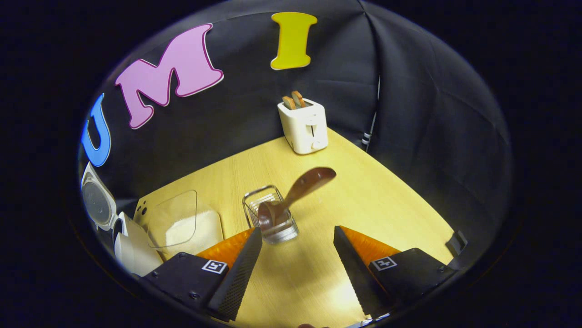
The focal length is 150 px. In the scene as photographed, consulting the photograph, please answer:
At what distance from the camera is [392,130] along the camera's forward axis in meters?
0.536

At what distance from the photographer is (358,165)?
412 millimetres

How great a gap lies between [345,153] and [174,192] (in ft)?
2.284

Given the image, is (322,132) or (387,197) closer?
(387,197)

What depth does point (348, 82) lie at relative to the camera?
1.605ft

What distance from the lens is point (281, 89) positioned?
46.1 cm

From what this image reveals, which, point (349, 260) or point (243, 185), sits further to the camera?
point (243, 185)

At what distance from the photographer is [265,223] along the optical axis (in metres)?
0.223

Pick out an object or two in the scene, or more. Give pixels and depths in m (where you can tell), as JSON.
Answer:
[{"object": "cooker", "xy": [129, 243]}, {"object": "wire chopstick holder", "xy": [283, 235]}, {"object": "white toaster", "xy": [303, 125], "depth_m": 0.404}, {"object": "yellow wooden table", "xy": [363, 200], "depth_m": 0.317}, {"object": "brown wooden spoon", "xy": [293, 193]}]

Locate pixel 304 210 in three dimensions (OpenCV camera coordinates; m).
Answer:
(0.029, 0.114, 0.332)

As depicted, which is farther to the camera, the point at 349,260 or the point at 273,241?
the point at 273,241

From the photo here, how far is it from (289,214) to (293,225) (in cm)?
2.7

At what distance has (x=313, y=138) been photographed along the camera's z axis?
44.2 cm

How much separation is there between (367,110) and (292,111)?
1.379ft

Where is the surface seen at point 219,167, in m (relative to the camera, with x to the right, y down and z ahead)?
(-0.288, -0.001, 0.535)

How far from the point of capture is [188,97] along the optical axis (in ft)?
1.020

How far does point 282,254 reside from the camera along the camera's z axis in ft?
0.832

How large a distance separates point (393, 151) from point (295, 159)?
493 mm
